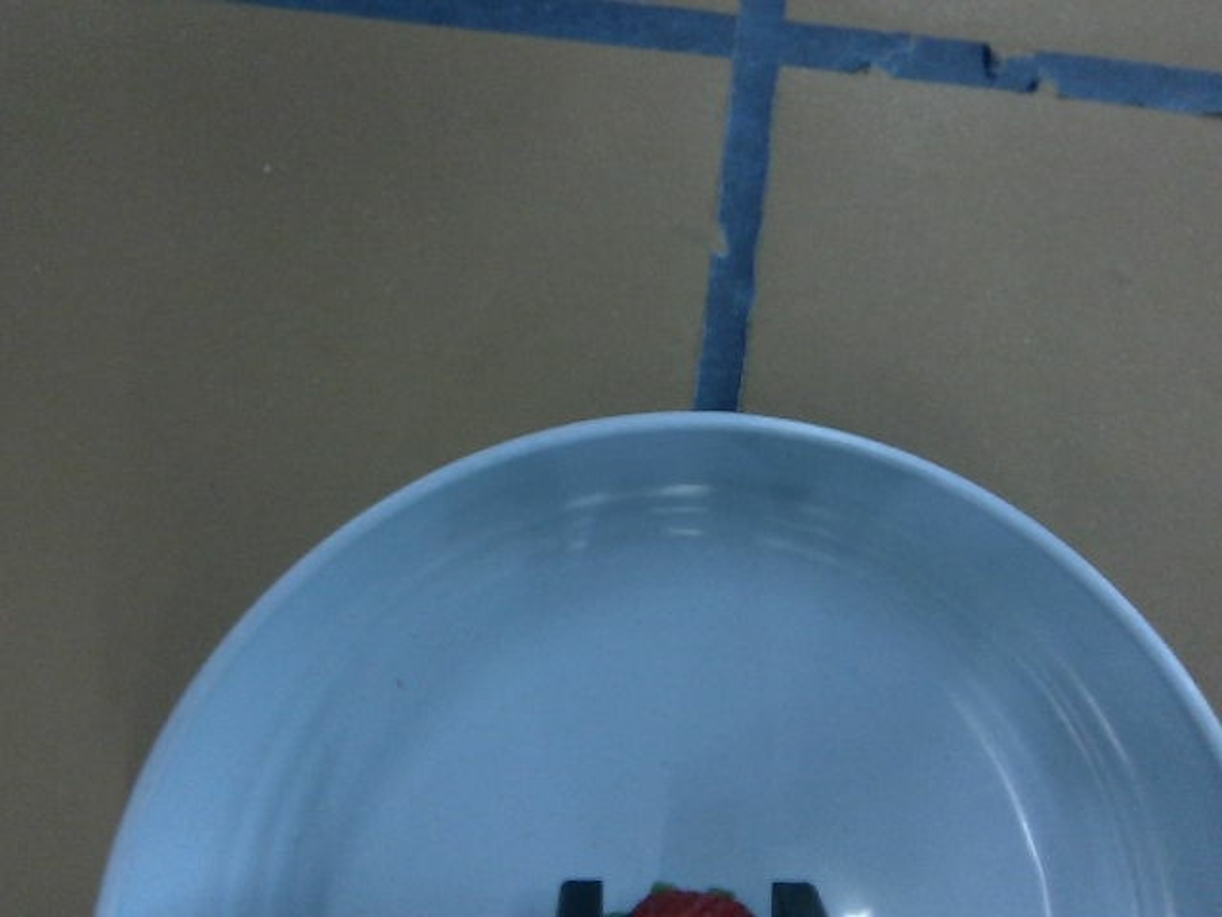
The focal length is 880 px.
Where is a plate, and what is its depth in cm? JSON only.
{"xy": [671, 650], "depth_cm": 17.0}
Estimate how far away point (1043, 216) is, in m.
0.179
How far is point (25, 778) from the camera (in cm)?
17.1
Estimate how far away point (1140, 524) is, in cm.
17.4
